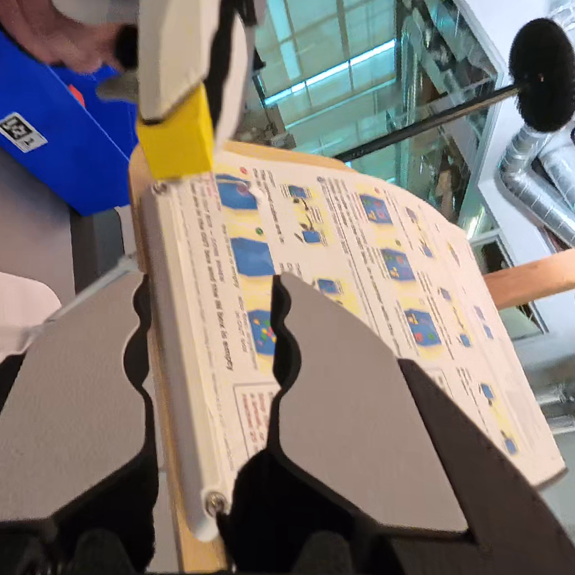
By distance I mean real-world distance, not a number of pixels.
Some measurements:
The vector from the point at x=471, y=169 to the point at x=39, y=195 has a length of 449.6 centimeters.
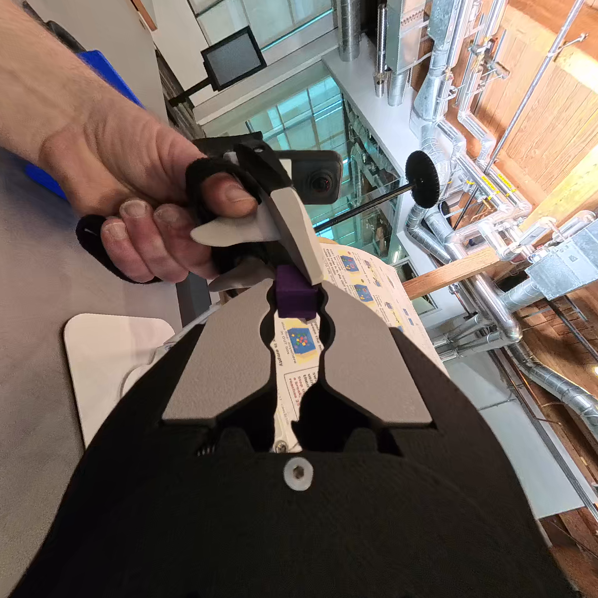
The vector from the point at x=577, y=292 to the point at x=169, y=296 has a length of 344.3 centimeters.
